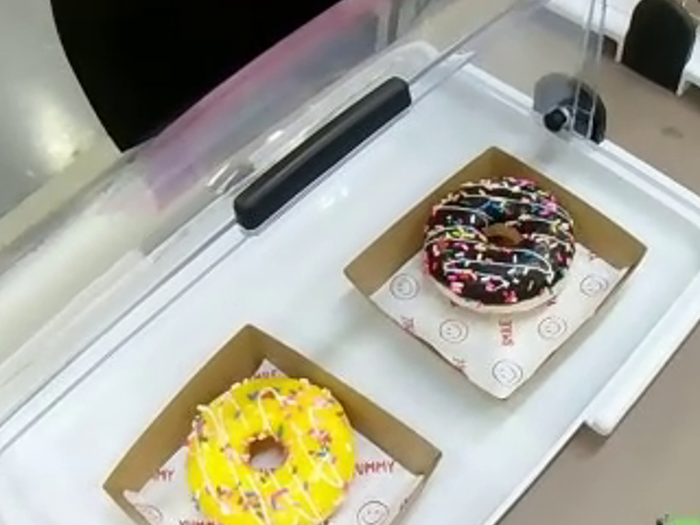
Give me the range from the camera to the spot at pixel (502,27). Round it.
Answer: Around 15 in.
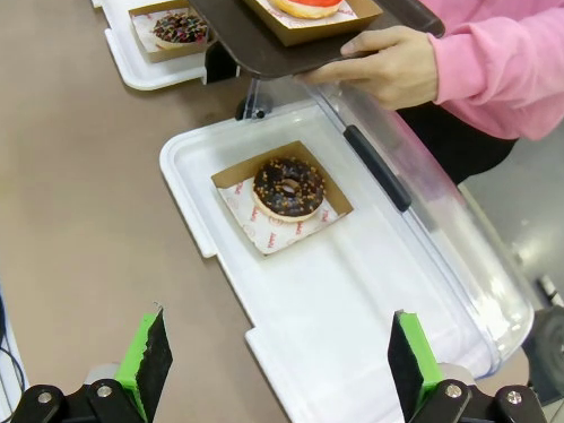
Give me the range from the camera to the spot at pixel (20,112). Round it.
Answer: Around 21 in.
